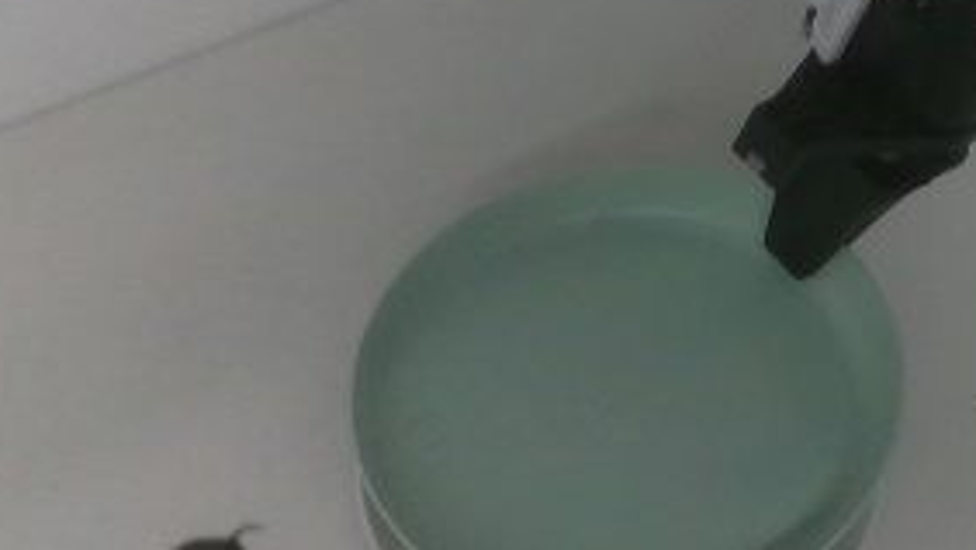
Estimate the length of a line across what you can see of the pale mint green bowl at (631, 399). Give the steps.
Actual size ≈ 19.0 cm
Edge pixels: (354, 427), (894, 427)
Size in the image = 894 - 354 = 540 px
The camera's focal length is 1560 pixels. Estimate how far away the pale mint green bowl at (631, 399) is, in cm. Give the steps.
Distance from the camera = focal length · actual size / size in the image = 1560 · 19.0 / 540 = 54.9 cm
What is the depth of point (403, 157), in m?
0.66
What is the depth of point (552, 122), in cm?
67.9
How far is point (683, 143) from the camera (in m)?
0.67
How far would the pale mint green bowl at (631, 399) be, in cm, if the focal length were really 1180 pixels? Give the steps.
Distance from the camera = focal length · actual size / size in the image = 1180 · 19.0 / 540 = 41.5 cm
